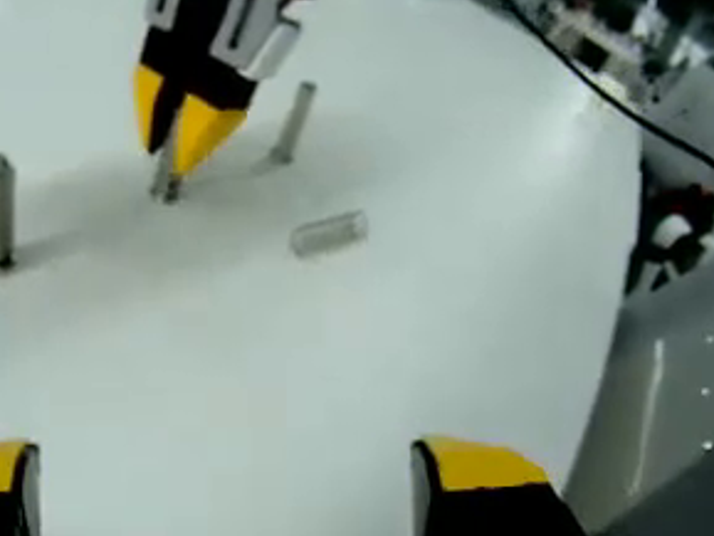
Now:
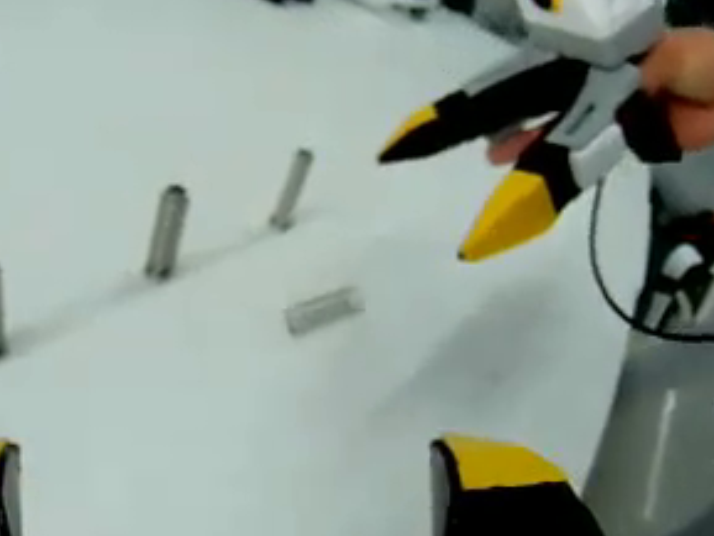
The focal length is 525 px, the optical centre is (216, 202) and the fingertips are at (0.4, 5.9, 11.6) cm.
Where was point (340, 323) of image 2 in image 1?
[345, 247]
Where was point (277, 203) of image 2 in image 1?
[281, 136]
